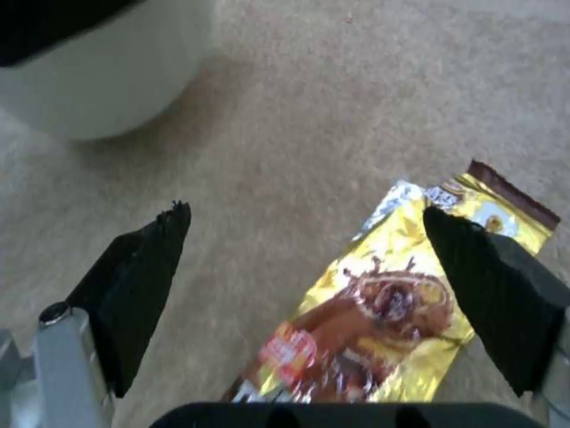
> distance from camera to the gold-yellow snack wrapper seen at (386, 304)? Measure in centimetres.
~15.5 cm
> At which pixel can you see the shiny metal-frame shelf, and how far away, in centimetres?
I can't spot any shiny metal-frame shelf.
